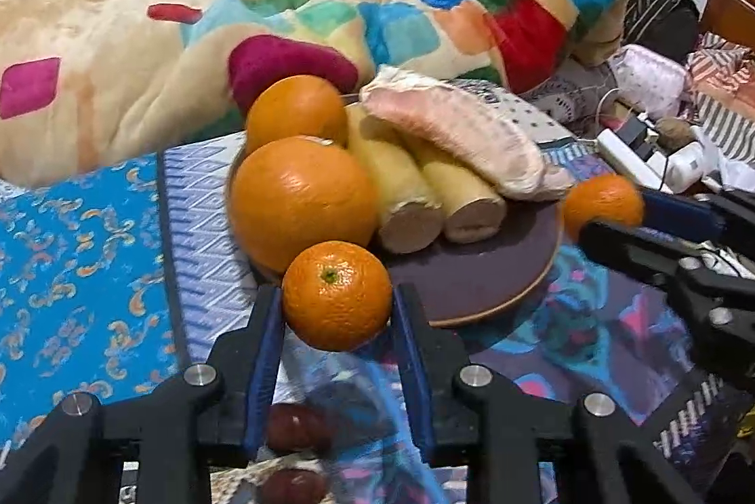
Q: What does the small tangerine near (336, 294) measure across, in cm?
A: 3.2
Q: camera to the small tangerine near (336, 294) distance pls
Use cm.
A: 11.0
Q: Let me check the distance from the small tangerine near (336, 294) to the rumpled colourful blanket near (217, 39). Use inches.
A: 15.5
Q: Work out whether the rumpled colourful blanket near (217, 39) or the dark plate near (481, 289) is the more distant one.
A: rumpled colourful blanket
